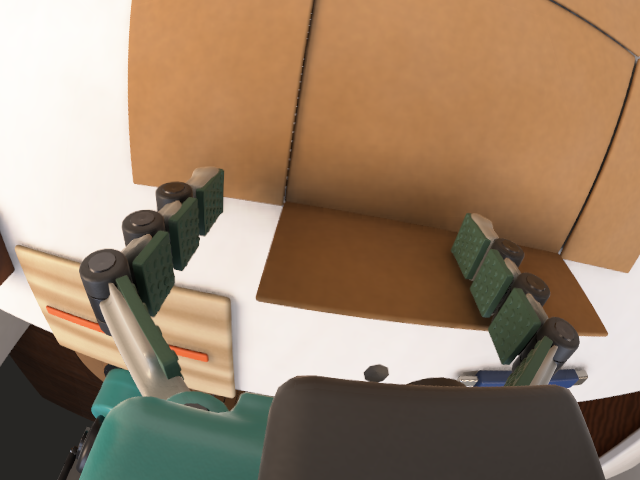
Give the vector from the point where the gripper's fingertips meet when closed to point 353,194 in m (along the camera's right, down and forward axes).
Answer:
(0.006, -0.011, 0.019)

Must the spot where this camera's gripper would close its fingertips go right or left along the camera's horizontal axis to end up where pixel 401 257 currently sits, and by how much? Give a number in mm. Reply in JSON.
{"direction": "right", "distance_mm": 26}

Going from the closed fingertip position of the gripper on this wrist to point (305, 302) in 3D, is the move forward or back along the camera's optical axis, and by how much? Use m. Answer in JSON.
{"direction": "back", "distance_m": 0.031}

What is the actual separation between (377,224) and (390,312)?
0.059 meters

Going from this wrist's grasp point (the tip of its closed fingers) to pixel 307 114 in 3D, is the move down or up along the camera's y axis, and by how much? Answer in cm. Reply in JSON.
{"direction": "up", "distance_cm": 4.6}

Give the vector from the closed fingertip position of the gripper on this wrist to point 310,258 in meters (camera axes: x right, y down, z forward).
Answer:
(-0.015, 0.020, -0.011)

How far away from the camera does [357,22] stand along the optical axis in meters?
0.122

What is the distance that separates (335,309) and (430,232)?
8.0cm

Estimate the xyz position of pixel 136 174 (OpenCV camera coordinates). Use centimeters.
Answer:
(-10.3, -3.7, 16.4)

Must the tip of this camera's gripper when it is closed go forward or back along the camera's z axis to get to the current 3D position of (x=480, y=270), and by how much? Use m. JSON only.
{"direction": "back", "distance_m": 0.022}

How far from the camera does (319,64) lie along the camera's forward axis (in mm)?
133

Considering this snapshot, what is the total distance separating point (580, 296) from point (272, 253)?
0.557 feet

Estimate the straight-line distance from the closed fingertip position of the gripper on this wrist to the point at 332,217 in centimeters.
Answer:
1.8

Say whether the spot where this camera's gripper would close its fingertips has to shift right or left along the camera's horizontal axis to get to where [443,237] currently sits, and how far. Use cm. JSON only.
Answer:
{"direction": "right", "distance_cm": 5.4}

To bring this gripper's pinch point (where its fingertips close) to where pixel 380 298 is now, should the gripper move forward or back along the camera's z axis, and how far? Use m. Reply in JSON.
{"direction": "back", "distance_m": 0.024}

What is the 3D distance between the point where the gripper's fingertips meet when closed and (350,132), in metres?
0.038

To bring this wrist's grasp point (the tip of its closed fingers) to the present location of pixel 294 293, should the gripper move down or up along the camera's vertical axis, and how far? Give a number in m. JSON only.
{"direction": "down", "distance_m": 0.032}

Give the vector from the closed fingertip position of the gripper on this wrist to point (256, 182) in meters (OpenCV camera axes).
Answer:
(-0.044, -0.016, 0.015)

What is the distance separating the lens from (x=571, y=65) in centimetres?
11.7

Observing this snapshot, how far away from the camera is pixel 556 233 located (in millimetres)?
171
